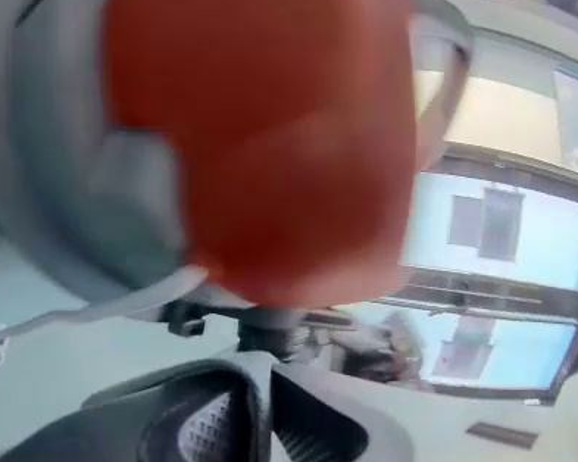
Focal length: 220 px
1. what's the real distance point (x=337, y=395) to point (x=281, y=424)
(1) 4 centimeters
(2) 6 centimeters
1
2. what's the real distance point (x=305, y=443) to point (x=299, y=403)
2 centimeters
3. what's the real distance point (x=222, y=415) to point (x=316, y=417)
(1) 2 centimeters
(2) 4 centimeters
2
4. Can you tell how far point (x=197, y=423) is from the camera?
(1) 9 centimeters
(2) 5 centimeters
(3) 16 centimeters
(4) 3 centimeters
2
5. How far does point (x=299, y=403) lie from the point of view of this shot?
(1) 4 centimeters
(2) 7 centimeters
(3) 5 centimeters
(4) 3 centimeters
2
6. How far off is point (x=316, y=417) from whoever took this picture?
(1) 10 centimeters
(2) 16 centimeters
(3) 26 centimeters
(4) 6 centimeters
4
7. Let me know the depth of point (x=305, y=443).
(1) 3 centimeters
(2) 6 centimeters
2
